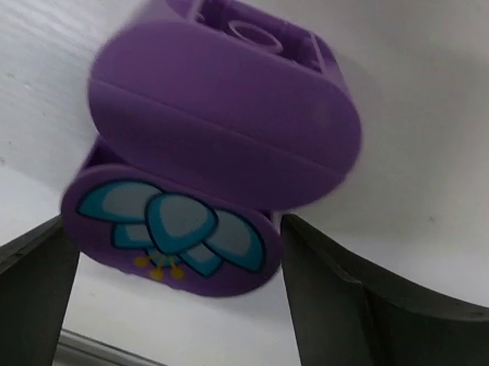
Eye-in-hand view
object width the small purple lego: 6 cm.
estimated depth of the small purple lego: 9 cm.
